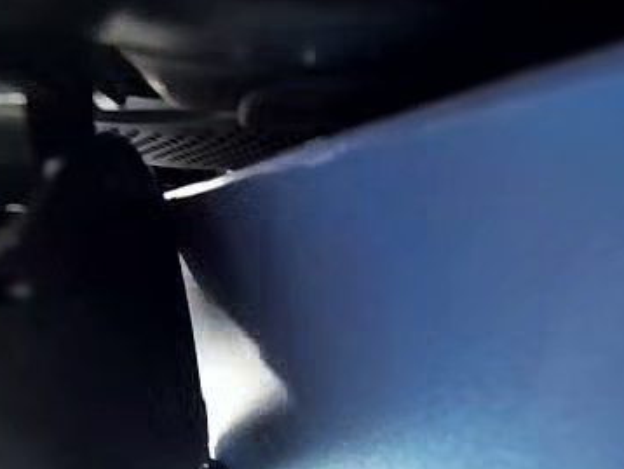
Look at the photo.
In this image, which is closer: the blue cover seen at <595, 339> or the surface at <122, 108>?
Closer: the blue cover seen at <595, 339>
How far does the surface at <288, 227> lie from the point of view of this shot? In millimetres, please.
The camera is 56 millimetres from the surface at <288, 227>.
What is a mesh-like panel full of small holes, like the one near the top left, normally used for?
It is normally used to let air, light or sound pass through.
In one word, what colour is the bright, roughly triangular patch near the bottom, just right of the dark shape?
White
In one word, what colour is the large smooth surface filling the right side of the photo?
Blue
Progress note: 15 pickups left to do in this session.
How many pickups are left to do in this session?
There are 15 pickups left to do.
Find the distance between the blue cover seen at <595, 339> and the surface at <279, 285>. In millimetres, please.
Close to 35 millimetres.
